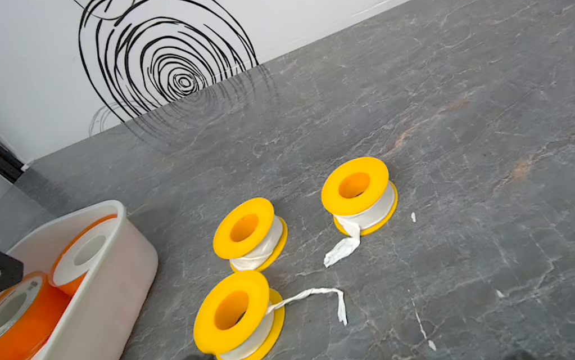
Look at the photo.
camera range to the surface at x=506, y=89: 31cm
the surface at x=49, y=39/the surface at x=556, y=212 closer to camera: the surface at x=556, y=212
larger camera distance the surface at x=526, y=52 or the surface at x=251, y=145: the surface at x=251, y=145
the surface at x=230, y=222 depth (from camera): 35cm
